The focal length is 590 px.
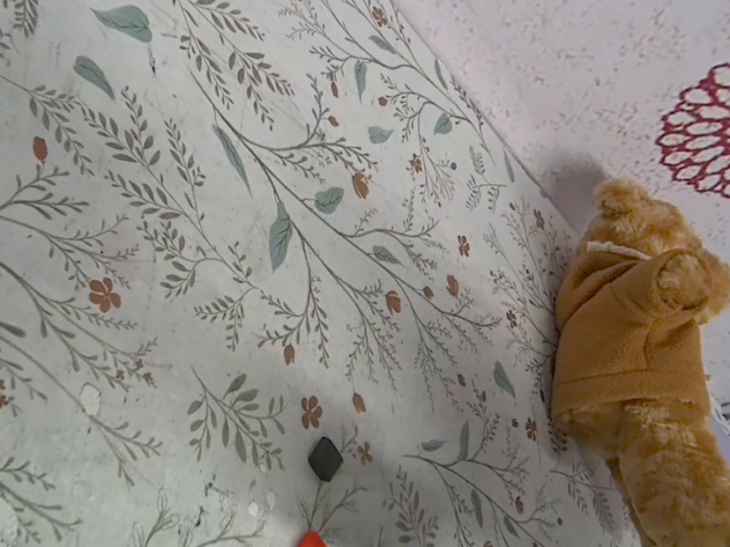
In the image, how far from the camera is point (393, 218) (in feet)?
1.356

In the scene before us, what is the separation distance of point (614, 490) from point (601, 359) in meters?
0.119

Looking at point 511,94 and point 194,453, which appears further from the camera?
point 511,94

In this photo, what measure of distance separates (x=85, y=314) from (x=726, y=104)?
556 mm

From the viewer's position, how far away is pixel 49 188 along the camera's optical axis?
0.236 metres

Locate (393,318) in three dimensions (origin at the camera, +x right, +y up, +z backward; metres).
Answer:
(0.014, -0.028, -0.387)

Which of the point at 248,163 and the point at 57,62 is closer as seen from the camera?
the point at 57,62

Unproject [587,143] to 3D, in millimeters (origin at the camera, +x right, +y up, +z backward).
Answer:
(200, 113, -614)

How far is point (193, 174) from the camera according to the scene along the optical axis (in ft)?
0.974

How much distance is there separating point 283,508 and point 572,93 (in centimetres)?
44.3

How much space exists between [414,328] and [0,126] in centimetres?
26.8

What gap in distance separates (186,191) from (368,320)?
0.136 meters

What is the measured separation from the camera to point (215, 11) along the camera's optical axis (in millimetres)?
338

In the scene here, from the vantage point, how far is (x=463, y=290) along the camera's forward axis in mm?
453

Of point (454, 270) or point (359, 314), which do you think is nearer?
point (359, 314)

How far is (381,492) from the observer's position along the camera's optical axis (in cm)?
33.9

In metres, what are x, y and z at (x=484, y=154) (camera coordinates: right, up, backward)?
(0.092, 0.091, -0.523)

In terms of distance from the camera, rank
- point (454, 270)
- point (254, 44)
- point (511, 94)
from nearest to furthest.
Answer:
point (254, 44), point (454, 270), point (511, 94)

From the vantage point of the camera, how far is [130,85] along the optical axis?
0.281 m

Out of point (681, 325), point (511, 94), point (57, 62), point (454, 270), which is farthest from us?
point (511, 94)

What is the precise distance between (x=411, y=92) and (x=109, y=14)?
9.47 inches

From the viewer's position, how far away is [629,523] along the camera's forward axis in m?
0.555

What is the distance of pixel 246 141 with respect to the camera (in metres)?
0.332
